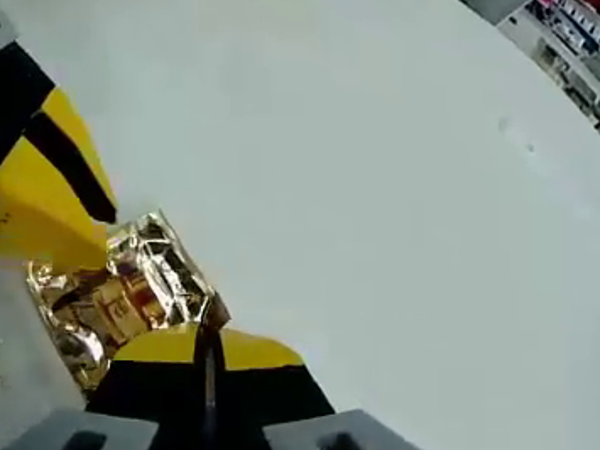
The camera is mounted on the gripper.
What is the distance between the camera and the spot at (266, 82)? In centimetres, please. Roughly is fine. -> 22 cm from the camera.
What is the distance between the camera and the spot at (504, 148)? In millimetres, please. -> Maybe 306 mm.
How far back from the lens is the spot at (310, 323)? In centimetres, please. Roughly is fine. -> Maybe 14 cm.
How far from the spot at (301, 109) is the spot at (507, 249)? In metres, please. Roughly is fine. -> ~0.17 m
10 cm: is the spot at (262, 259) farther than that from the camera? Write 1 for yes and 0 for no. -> 1
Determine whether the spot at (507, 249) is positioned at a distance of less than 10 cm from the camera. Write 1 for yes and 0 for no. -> 0
